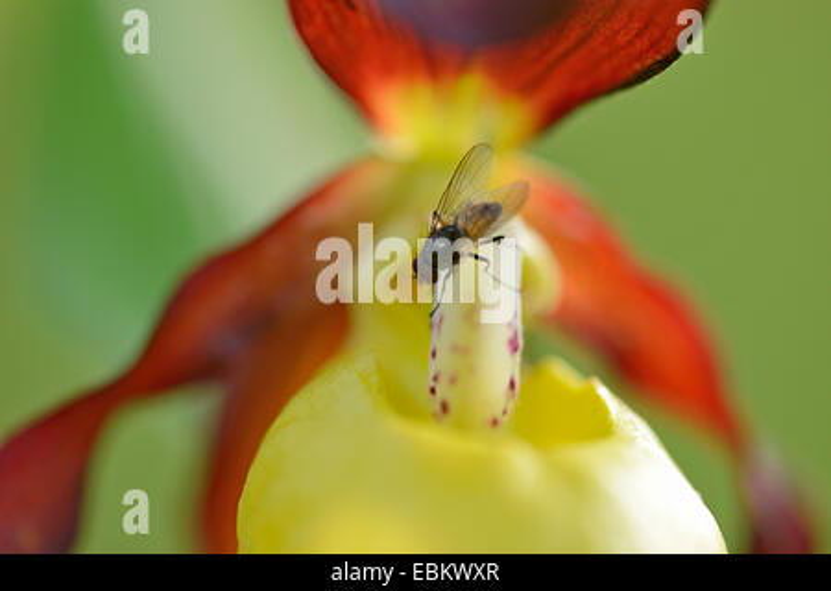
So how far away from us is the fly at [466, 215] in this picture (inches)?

approximately 4.0 inches

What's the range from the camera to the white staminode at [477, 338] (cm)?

approximately 10.1 centimeters

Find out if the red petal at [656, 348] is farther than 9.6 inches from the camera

nope

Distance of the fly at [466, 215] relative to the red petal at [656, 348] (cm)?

approximately 2.8 centimeters

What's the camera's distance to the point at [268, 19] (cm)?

approximately 13.7 centimeters

